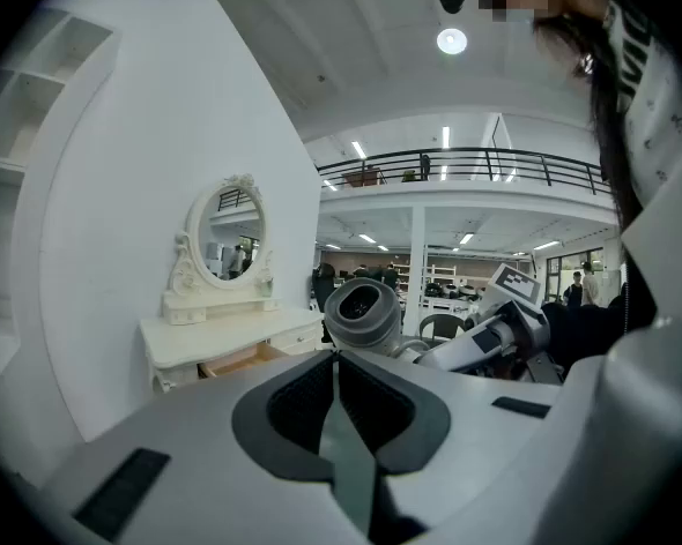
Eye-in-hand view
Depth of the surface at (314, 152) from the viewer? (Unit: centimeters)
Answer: Approximately 497.1 centimeters
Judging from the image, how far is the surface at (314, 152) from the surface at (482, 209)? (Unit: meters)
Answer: Approximately 5.047 meters
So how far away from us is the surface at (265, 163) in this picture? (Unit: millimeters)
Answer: Approximately 1028 millimeters
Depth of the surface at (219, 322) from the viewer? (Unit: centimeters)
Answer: Approximately 73.6 centimeters
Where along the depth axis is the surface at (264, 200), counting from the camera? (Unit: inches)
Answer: Approximately 41.7 inches
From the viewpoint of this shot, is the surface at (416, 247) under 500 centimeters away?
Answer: Yes
